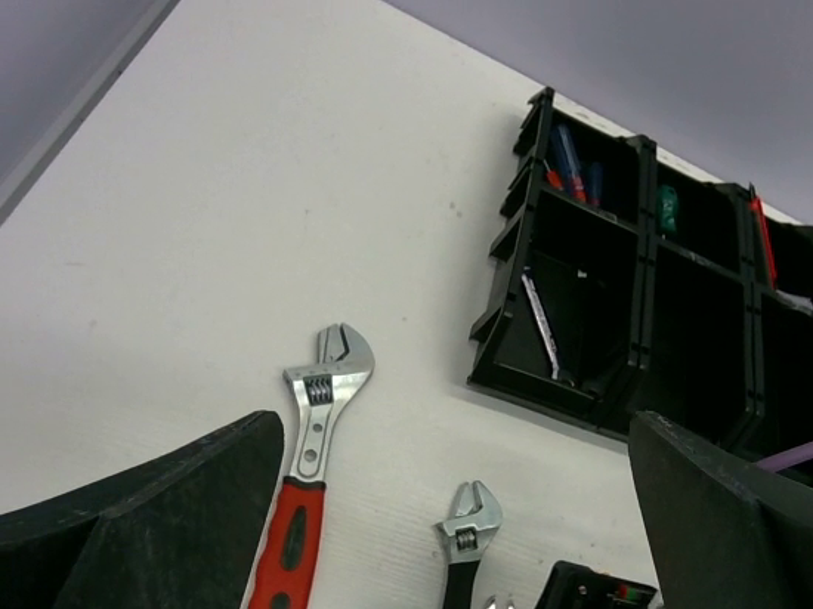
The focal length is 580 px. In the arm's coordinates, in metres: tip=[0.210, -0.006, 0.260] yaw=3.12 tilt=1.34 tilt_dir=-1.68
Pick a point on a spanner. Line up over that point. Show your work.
Spanner: pixel (322, 388)
Spot straight below the gripper: (317, 547)
Error right in the picture ~ -0.008 m
Error up in the picture ~ 0.111 m
Picture right, in the arm's axes = (cos(yaw), sin(yaw)) = (cos(3.12), sin(3.12)) = (-1.000, 0.022)
Picture up, in the arm's axes = (-sin(yaw), cos(yaw)) = (-0.022, -1.000)
Move = error right * picture right + error up * picture up = -0.008 * (-1.000, 0.022) + 0.111 * (-0.022, -1.000) = (0.006, -0.111) m
Target = tip + move = (0.210, -0.006) + (0.006, -0.111) = (0.216, -0.117) m
Length of the move = sqrt(0.006**2 + (-0.111)**2) = 0.111 m
Lined up before the move (within 0.02 m)? 0.111 >= 0.02, so no
